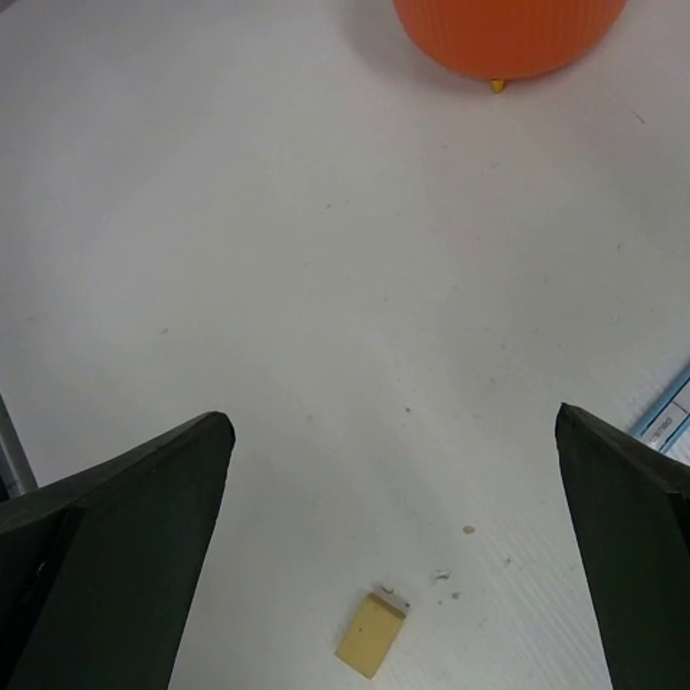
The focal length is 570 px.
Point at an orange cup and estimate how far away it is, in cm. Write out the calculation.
Pixel: (488, 39)
Endpoints: (413, 40), (598, 40)
Span in the image = 598 - 413 = 185 px
Real span ~ 10.5 cm
Depth = focal length * real span / span in the image = 570 * 10.5 / 185 = 32.4 cm
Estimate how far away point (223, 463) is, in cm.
14.4
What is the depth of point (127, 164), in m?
0.39
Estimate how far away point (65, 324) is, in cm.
36.9
